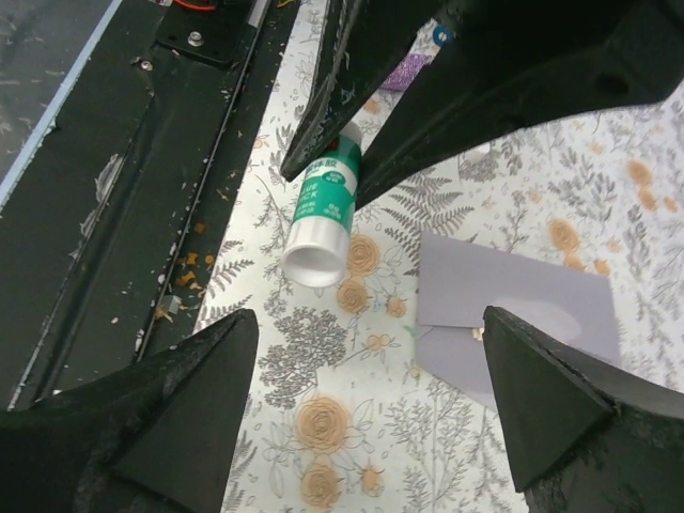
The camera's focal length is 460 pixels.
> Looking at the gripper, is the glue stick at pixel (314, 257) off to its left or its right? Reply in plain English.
Aligning the TCP with the glue stick at pixel (314, 257) requires a shift to the left.
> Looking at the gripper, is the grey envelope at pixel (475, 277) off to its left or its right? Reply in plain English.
Aligning the TCP with the grey envelope at pixel (475, 277) requires a shift to the right.
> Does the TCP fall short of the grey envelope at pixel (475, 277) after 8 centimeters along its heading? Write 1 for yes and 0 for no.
1
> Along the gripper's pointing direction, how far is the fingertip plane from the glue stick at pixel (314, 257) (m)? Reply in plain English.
The approach depth from the fingertips to the glue stick at pixel (314, 257) is about 0.006 meters.
